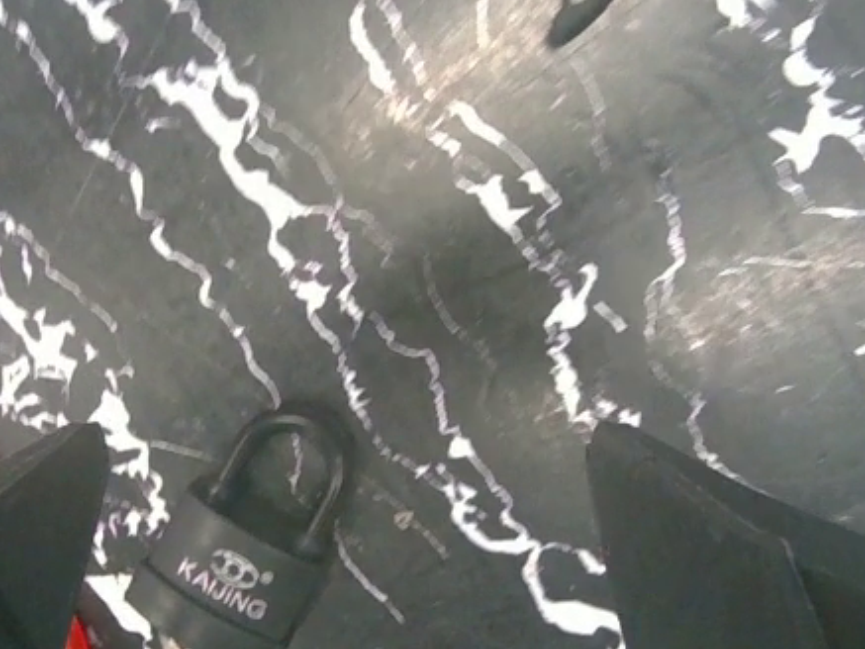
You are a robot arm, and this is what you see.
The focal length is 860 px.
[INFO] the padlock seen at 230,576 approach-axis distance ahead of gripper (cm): 3.7
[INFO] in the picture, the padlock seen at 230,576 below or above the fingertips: below
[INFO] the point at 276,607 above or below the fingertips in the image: below
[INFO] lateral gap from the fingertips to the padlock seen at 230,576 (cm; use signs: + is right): -3.9
